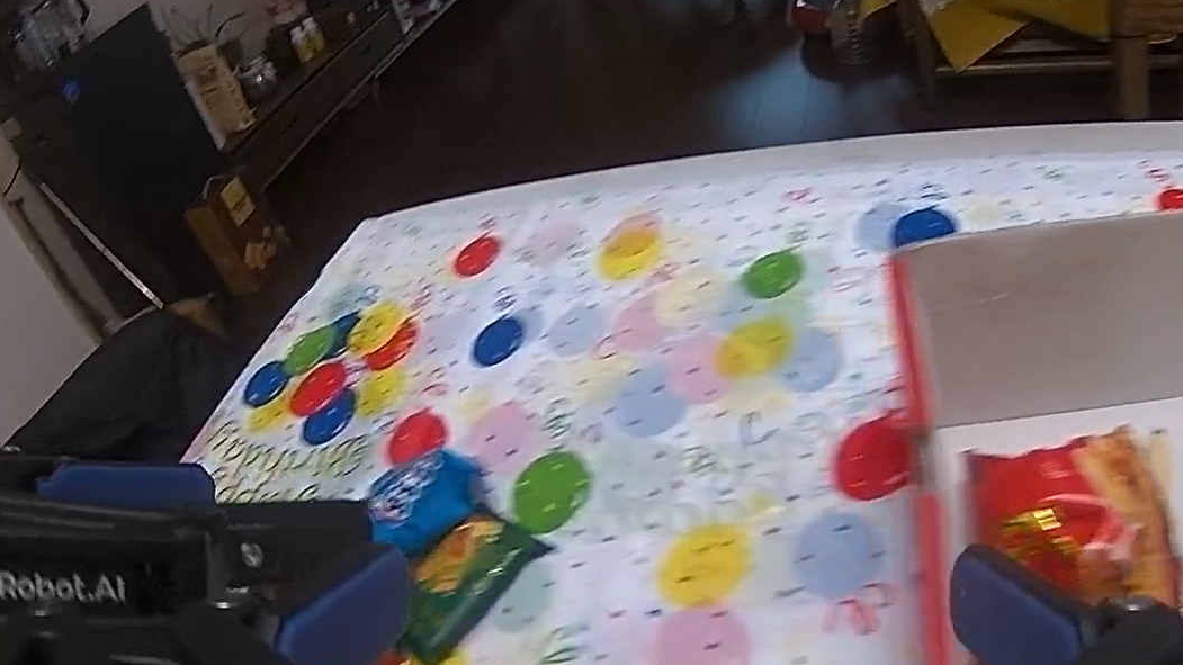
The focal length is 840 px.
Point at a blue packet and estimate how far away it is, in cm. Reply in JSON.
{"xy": [429, 495], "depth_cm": 40.5}
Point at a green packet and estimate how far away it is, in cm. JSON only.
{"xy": [460, 576], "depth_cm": 39.1}
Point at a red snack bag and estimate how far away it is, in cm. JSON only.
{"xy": [1080, 511], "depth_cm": 27.5}
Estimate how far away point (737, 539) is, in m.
0.39
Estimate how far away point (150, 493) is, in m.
0.20
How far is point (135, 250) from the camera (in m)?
2.05
